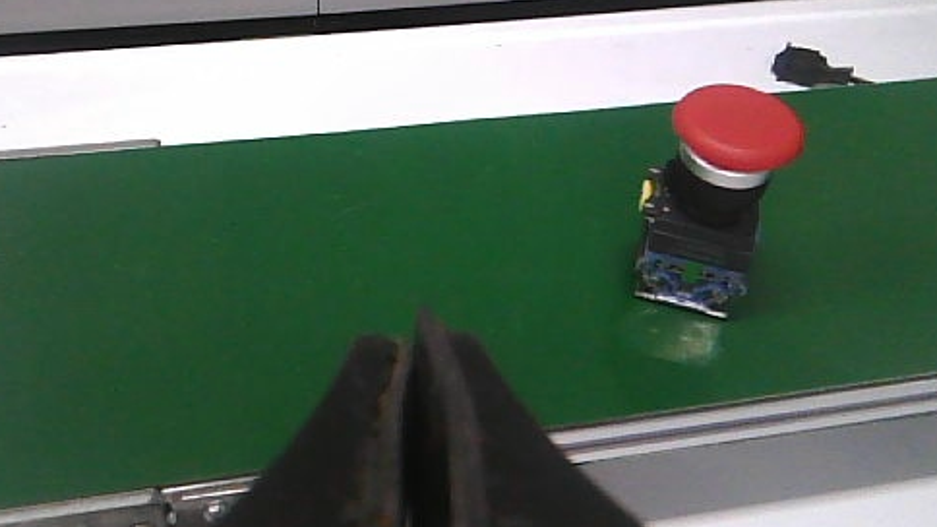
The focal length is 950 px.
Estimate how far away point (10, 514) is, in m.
0.267
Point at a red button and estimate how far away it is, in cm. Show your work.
Position in the image: (732, 124)
Edge pixels: (676, 128), (804, 128)
Span in the image = 804 - 676 = 128 px
Actual span ≈ 3.9 cm
Distance from the camera = focal length × actual span / span in the image = 950 × 3.9 / 128 = 28.9 cm
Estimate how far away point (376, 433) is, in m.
0.092
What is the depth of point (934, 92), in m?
0.426
